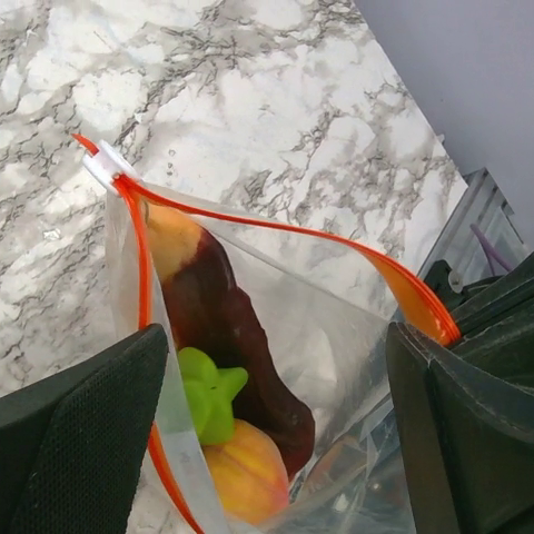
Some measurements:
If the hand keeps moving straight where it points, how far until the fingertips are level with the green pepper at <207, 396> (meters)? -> 0.029 m forward.
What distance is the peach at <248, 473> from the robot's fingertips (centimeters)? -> Something like 15.9 cm.
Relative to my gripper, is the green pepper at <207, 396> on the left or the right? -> The answer is left.
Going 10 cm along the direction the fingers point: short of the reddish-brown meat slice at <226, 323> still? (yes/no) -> no
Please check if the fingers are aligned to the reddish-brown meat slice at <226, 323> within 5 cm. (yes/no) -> no
